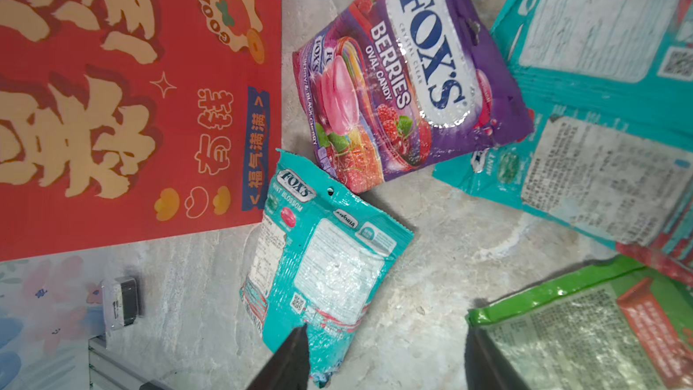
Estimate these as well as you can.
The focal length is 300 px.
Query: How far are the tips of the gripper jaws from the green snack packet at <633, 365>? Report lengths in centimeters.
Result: Distance is 14.3 centimeters.
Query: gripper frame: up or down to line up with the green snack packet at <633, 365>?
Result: It's down in the gripper's frame.
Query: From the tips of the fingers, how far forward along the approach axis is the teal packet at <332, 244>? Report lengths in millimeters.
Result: 113 millimeters from the fingertips.
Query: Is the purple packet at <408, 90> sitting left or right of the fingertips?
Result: Right, as far as I can tell.
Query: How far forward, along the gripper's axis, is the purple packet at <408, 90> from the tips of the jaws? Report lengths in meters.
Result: 0.131 meters.
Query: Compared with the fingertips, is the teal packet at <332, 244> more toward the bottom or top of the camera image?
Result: The teal packet at <332, 244> is closer to the top edge than the fingertips.
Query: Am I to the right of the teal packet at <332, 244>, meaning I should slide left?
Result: Yep
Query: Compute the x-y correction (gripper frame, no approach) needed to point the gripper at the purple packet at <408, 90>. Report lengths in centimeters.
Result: The gripper should go 1.6 centimeters to the right and 4.7 centimeters up.
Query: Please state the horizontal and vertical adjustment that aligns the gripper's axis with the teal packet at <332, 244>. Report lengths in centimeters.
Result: Aligning the claw with the teal packet at <332, 244> in gripper coordinates takes 3.9 centimeters to the left and 5.3 centimeters down.
